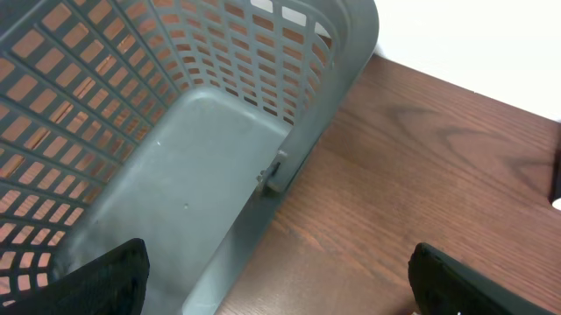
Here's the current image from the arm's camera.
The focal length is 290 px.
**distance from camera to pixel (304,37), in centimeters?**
Roughly 26.3 cm.

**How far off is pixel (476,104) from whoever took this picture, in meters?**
Approximately 0.475 m.

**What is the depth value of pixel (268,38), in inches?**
The depth is 11.9 in.

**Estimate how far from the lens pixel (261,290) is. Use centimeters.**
The camera is 39.4 cm from pixel (261,290).

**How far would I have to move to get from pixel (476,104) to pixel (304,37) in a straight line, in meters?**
That's roughly 0.373 m.

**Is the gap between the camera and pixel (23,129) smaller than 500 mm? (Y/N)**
Y.

